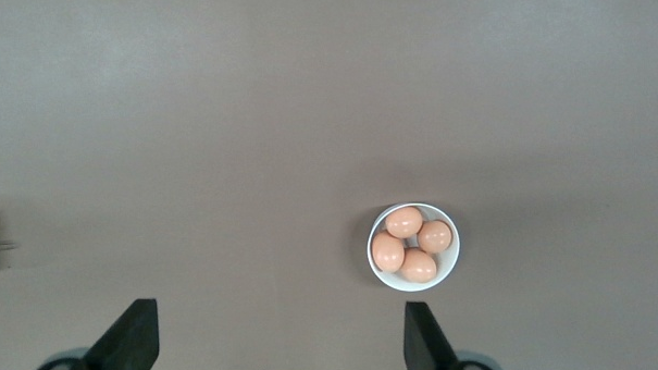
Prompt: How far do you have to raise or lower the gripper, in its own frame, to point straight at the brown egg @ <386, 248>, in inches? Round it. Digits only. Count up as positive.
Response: -4

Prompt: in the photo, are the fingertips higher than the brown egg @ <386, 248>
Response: No

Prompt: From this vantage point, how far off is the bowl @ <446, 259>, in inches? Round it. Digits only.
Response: 21

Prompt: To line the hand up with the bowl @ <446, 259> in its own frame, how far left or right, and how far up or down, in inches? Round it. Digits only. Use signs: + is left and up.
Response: [-7, -5]

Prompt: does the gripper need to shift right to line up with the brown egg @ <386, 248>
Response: Yes

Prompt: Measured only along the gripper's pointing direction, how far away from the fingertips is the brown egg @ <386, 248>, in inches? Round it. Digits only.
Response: 14

